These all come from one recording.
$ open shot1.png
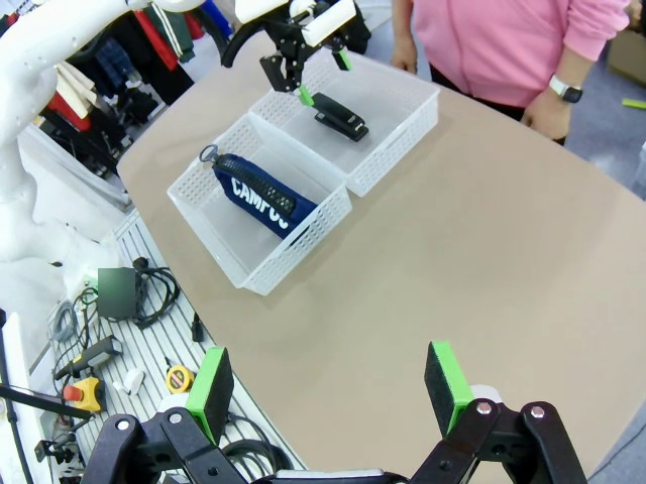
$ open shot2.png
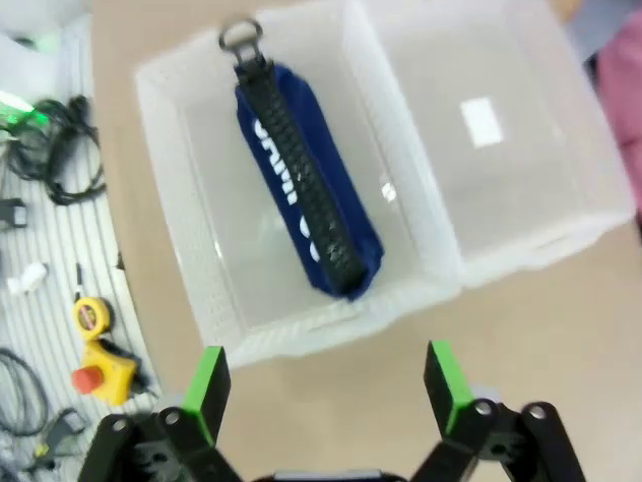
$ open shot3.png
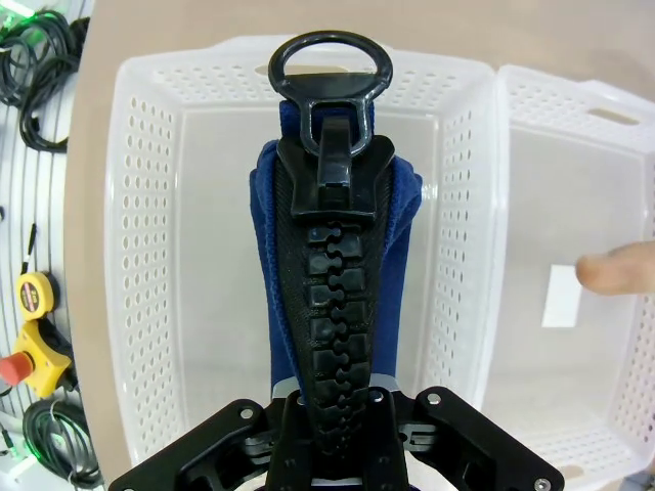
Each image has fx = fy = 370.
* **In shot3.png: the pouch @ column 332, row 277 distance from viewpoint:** 9.1 cm.
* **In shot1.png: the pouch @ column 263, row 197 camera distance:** 54.1 cm.
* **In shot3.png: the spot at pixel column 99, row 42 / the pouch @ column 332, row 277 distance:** 31.1 cm.
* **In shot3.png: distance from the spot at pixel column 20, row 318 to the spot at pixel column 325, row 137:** 56.5 cm.
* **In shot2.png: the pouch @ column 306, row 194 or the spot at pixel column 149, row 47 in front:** The pouch @ column 306, row 194.
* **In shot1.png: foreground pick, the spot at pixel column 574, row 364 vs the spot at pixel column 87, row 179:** The spot at pixel column 574, row 364.
